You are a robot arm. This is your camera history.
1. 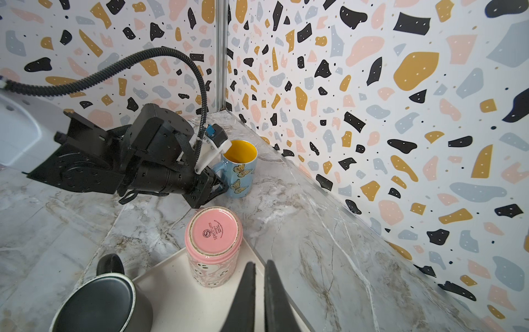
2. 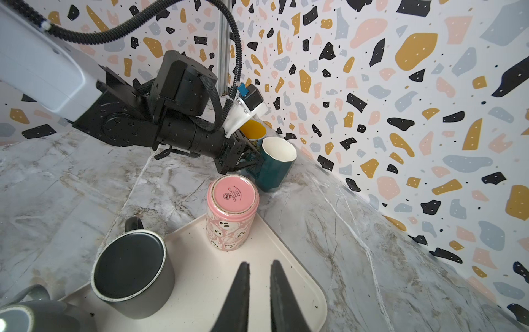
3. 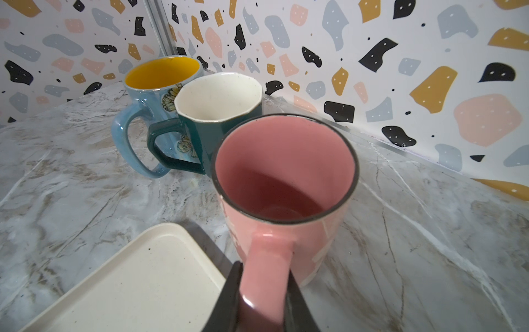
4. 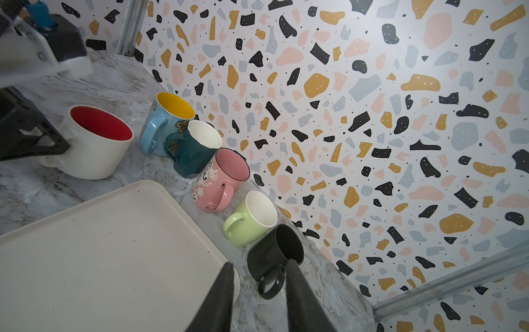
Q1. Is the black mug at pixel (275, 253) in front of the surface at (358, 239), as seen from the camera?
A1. Yes

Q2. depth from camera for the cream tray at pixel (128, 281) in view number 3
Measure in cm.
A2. 17.7 cm

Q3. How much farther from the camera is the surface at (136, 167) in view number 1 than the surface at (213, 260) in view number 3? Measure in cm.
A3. 7.8 cm

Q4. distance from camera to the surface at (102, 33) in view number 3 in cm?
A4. 45.6 cm

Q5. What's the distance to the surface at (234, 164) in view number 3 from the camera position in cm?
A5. 13.3 cm

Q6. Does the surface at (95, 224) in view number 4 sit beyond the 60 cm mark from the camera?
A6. No

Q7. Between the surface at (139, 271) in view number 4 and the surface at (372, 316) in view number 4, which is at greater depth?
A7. The surface at (372, 316) in view number 4

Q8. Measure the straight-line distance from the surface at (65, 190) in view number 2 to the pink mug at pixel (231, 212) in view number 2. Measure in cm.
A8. 36.9 cm

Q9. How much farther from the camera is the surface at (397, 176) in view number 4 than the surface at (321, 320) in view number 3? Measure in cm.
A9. 35.1 cm

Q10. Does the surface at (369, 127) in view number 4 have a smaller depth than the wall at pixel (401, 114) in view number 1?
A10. No

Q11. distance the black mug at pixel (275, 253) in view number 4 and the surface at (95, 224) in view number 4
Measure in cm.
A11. 29.5 cm

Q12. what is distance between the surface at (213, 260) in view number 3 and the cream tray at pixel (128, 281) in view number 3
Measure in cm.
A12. 7.9 cm

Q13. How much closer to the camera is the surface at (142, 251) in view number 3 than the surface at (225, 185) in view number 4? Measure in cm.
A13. 15.3 cm

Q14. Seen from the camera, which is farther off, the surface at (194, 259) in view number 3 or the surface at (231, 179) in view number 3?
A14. The surface at (194, 259) in view number 3

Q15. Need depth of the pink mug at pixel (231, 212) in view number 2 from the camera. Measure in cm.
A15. 27.9 cm

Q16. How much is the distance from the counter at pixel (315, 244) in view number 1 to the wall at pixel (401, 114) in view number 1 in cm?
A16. 31.3 cm

